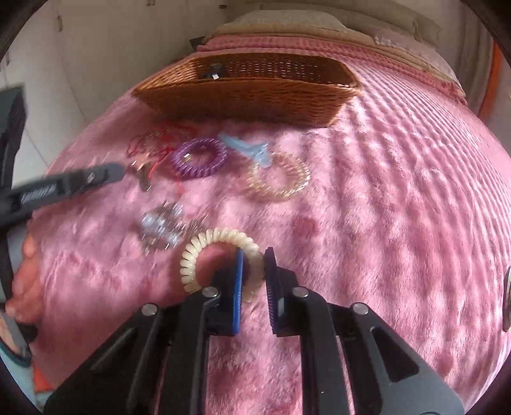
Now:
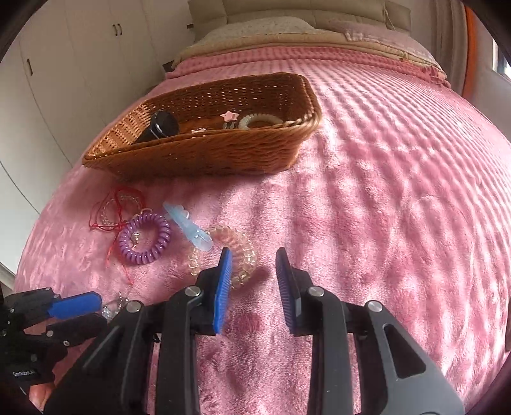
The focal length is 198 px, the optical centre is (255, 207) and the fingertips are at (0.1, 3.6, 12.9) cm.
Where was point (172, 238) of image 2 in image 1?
[228, 159]
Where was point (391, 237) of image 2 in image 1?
[409, 187]
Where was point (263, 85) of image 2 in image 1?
[306, 64]
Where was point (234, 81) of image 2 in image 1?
[281, 55]
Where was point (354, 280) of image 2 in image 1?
[385, 206]
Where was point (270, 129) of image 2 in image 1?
[327, 85]
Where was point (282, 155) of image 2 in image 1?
[329, 110]
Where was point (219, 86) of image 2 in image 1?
[267, 58]
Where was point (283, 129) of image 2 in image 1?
[336, 87]
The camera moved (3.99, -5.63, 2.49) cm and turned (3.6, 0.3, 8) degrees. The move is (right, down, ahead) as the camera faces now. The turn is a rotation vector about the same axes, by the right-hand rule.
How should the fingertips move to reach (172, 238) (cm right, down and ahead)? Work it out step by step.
Match in image 1: (228, 159)
Lens distortion: small
Without the rotation = (228, 159) rotated by (-3.6, -0.3, -8) degrees = (222, 176)
Disparity in y = 176 - 238 = -62 px
Pixels from centre = 176 - 207 = -31 px
Depth = (focal length · move down - pixels from centre · move ahead) / disparity = (198 · (-5.63) - (-31) · 2.49) / (-62) = (-1114.74 - (-77.19)) / (-62) = -1037.55 / (-62) = 16.7 cm
Right of the camera ≈ -7.5 cm
Down from the camera ≈ 2.8 cm
Offset = (right, down, depth) - fingertips = (-7.5, 2.8, 16.7) - (0.1, 3.6, 12.9) = (-7.6, -0.8, 3.8) cm
Between the fingers? no
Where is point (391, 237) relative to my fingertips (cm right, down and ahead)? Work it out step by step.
Match in image 1: (409, 187)
Lens distortion: too large to triangulate
Depth ≈ 12.9 cm
Right of the camera ≈ 10.9 cm
Down from the camera ≈ 2.4 cm
Offset = (right, down, depth) - fingertips = (10.9, 2.4, 12.9) - (0.1, 3.6, 12.9) = (10.8, -1.2, 0.0) cm
Between the fingers? no
